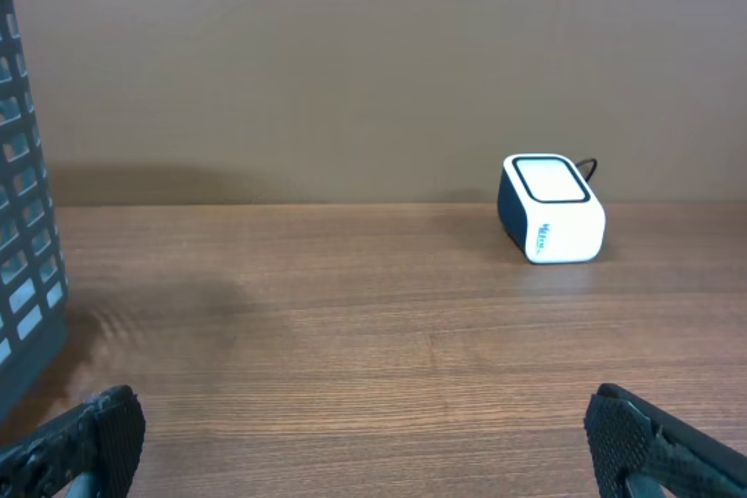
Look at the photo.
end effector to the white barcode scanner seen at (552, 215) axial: 36.9 centimeters
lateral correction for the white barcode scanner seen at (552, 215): right 19.5 centimeters
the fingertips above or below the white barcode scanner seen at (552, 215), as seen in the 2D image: below
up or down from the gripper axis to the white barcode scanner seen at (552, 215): down
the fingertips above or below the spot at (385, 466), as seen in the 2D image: above
